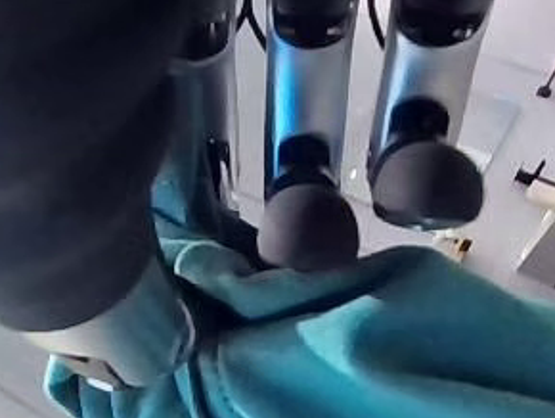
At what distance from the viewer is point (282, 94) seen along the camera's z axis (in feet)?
0.425

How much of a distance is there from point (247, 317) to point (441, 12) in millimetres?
62

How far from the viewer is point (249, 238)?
133mm

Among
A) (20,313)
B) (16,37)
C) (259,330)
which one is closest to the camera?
(16,37)

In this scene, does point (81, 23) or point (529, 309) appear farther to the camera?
point (529, 309)

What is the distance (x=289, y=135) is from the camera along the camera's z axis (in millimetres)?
133

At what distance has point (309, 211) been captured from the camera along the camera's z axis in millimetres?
117

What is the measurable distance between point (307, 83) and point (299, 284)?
1.67 inches

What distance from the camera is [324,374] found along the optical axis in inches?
3.96

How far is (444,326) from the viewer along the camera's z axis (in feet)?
0.348

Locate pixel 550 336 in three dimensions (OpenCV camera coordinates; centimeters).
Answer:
(4.8, 2.3, 11.1)

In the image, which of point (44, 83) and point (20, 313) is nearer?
point (44, 83)

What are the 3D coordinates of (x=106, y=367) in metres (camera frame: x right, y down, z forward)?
(-0.028, 0.026, 0.095)

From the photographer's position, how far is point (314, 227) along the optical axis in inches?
4.46

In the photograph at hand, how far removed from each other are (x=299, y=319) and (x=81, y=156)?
0.189 feet

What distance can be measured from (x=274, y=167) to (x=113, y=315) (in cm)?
6.3

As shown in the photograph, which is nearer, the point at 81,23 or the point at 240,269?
the point at 81,23

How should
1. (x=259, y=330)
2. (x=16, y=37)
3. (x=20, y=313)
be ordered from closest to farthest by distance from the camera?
(x=16, y=37) → (x=20, y=313) → (x=259, y=330)

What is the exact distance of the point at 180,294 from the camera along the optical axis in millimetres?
110

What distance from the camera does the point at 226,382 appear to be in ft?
0.349

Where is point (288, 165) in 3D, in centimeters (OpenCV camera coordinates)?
(0.2, -0.9, 13.5)
